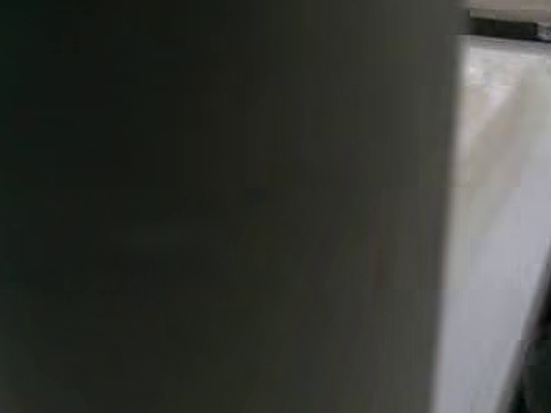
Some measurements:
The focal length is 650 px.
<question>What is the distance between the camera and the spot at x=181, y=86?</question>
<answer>2.6 inches</answer>
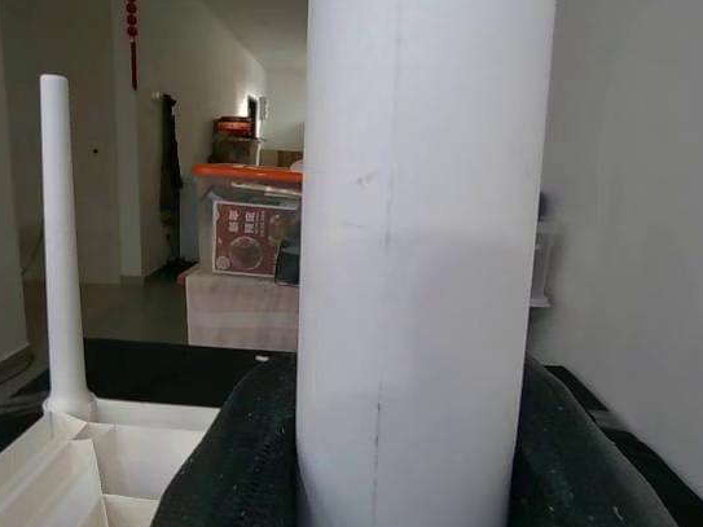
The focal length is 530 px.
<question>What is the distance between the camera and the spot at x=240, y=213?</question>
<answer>50.6 inches</answer>
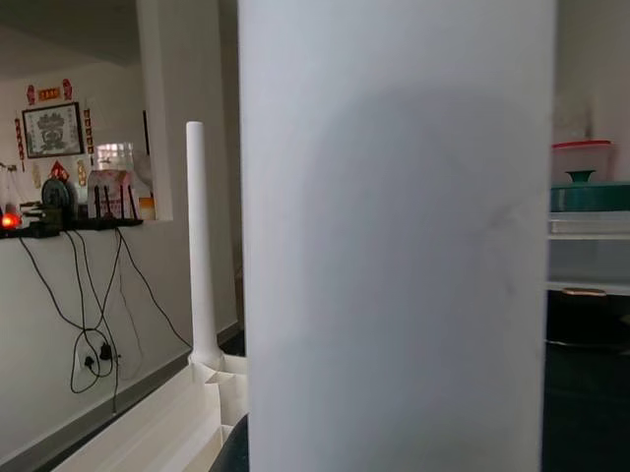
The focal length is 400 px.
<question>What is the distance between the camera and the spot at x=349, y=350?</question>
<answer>2.4 inches</answer>
